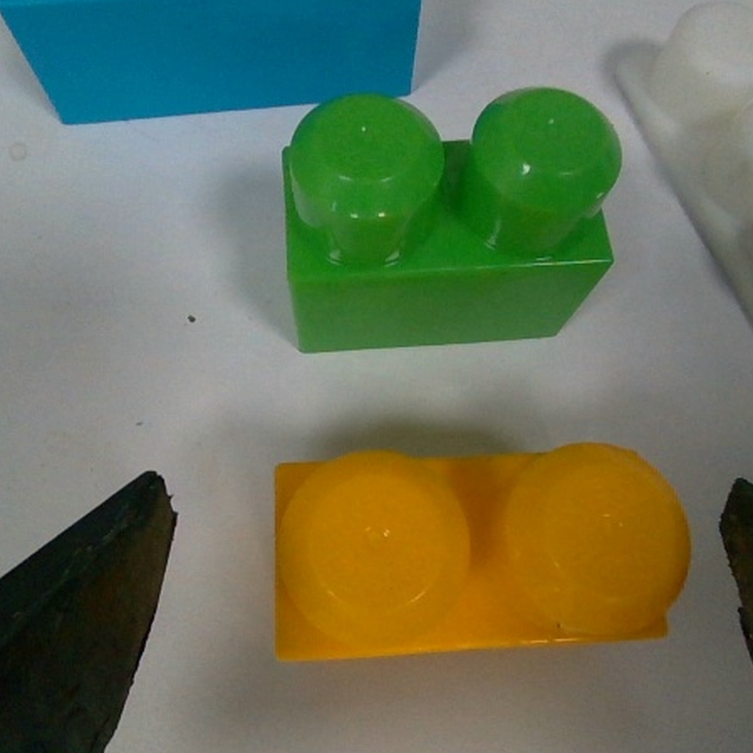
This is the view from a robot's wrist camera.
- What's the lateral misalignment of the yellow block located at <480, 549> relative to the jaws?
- Right: 0.5 cm
